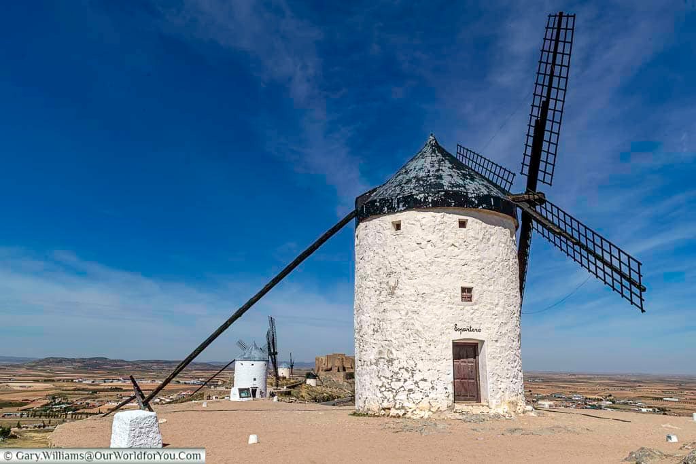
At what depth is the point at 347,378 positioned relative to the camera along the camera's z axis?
33.3 metres

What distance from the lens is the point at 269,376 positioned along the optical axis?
4353 cm

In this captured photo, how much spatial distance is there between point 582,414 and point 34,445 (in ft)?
44.8

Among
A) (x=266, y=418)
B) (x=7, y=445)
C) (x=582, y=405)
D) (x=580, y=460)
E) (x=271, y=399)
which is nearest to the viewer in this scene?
(x=580, y=460)

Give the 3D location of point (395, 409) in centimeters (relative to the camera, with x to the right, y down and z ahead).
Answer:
(123, 460, 1181)

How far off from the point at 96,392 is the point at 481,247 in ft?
274

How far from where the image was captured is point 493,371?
12016 millimetres

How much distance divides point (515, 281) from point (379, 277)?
3.95m

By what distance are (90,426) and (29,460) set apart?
16.2 feet

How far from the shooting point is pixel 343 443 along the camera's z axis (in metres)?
8.36

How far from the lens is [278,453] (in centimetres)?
758

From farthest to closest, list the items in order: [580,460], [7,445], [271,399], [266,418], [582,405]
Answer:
[582,405]
[271,399]
[266,418]
[7,445]
[580,460]

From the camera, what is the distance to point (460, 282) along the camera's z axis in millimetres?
12266

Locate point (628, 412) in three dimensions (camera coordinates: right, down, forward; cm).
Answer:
(924, 596, 1500)

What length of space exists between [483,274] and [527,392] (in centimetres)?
6205

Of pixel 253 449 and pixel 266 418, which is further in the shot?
pixel 266 418

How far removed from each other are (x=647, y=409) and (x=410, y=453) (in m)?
42.5

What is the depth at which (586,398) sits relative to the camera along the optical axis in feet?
203

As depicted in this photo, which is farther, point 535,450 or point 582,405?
point 582,405

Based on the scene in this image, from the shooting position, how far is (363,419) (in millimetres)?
11578

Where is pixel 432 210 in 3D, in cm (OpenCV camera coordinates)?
(234, -58, 1259)

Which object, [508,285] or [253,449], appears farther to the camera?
[508,285]

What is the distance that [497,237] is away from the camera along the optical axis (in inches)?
512
